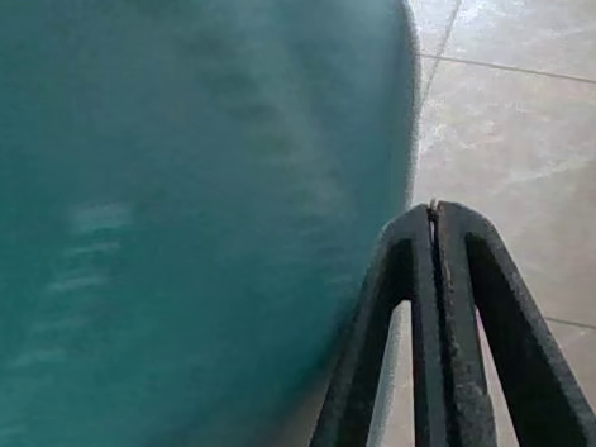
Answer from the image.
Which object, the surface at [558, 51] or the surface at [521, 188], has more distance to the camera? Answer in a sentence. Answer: Between the surface at [558, 51] and the surface at [521, 188], the more distant from the lens is the surface at [558, 51].
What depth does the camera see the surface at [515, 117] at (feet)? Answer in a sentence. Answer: In camera coordinates, the surface at [515, 117] has a depth of 5 ft.
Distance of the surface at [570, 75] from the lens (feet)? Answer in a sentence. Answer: The surface at [570, 75] lies at roughly 5 ft from the camera.
